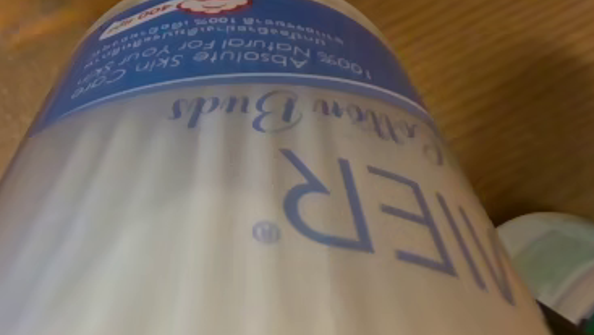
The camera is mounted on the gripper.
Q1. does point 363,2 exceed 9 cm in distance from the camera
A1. yes

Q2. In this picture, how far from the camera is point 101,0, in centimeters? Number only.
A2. 17.7

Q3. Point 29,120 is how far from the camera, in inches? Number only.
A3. 7.1

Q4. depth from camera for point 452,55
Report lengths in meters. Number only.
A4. 0.207

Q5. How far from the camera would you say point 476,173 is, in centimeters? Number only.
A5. 21.9

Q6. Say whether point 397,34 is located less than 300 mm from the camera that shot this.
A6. yes

